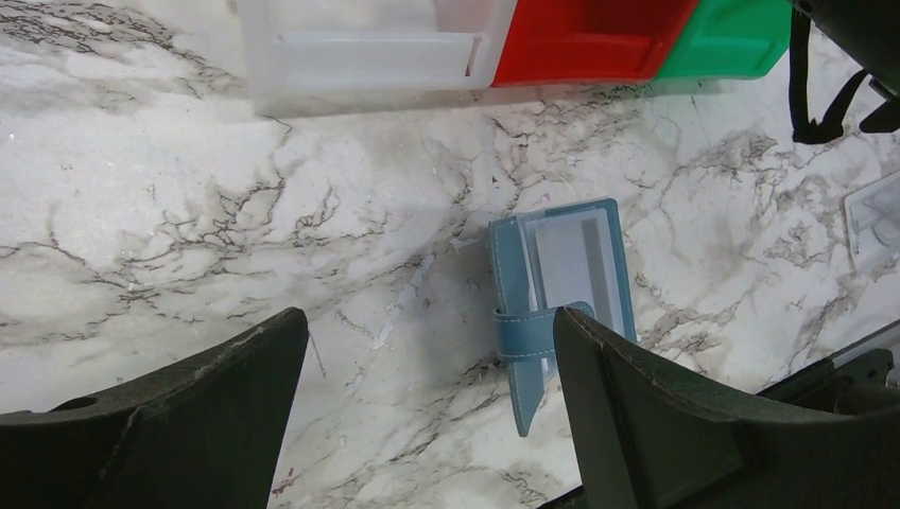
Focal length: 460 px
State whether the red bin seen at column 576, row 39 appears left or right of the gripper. Going by the photo, right.
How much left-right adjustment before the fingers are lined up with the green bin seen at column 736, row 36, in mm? 195 millimeters to the right or so.
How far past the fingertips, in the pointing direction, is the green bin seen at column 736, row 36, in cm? Close to 22 centimeters.
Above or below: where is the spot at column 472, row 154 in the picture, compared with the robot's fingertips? The spot at column 472, row 154 appears above the robot's fingertips in the picture.
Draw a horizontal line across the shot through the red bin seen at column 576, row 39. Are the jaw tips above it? No.
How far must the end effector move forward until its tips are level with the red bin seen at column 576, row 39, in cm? Around 17 centimeters to go.
